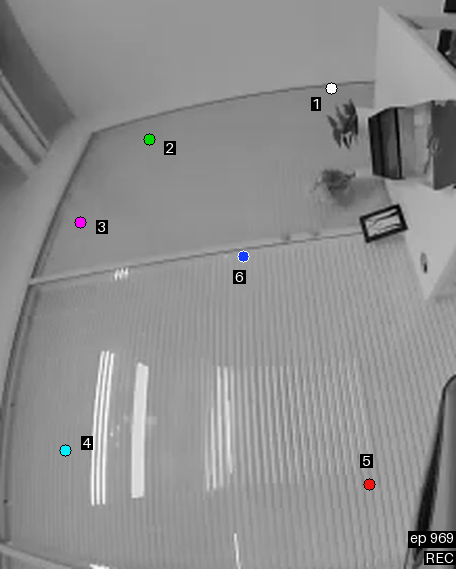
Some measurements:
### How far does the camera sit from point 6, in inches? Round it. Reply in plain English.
The camera is 47 inches from point 6.

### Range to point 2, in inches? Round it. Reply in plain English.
Around 71 inches.

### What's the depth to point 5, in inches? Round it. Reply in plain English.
It's 28 inches away.

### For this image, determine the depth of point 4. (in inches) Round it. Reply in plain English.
I'd estimate 42 inches.

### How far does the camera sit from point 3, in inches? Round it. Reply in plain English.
Close to 64 inches.

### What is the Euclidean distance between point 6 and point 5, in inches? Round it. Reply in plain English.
Around 34 inches, point to point.

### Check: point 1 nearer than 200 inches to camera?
yes

